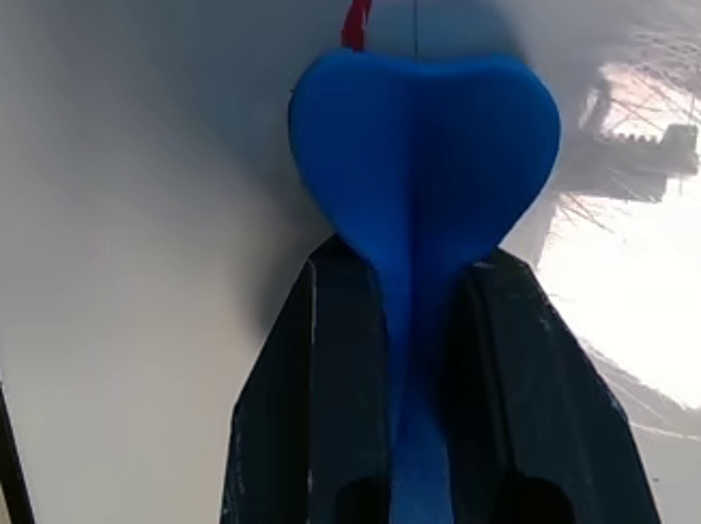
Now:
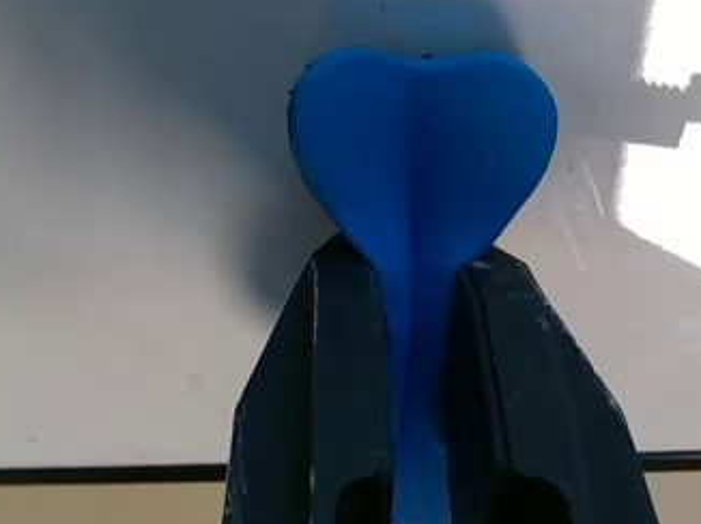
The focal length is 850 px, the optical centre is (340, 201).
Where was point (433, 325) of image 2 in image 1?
moved
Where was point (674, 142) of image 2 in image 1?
moved
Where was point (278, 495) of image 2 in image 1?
on the gripper
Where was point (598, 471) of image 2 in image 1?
on the gripper
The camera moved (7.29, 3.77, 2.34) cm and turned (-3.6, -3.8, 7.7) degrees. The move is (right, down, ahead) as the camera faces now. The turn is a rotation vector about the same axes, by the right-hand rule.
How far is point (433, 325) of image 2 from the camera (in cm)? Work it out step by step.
In image 1: it moved, so can't triangulate
Depth by eye ≈ 11.3 cm
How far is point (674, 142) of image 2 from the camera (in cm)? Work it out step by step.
In image 1: it moved, so can't triangulate
Depth by eye ≈ 14.0 cm
